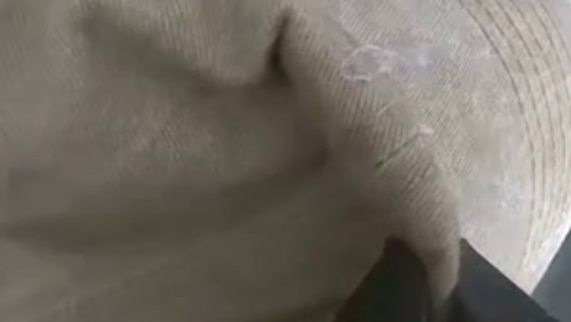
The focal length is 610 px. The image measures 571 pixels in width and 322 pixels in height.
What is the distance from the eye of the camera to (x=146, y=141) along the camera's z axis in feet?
0.380

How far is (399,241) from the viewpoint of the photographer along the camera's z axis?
100mm

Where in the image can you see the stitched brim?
[380,213]

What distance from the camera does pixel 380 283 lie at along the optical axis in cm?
8.3

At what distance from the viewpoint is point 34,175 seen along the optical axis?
0.122 metres

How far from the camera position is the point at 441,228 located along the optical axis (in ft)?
0.321

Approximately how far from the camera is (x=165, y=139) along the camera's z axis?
115 millimetres

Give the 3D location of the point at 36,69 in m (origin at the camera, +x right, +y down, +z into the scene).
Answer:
(-0.044, -0.016, 0.116)

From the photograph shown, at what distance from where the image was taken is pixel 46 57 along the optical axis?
0.115 m

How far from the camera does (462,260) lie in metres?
0.091
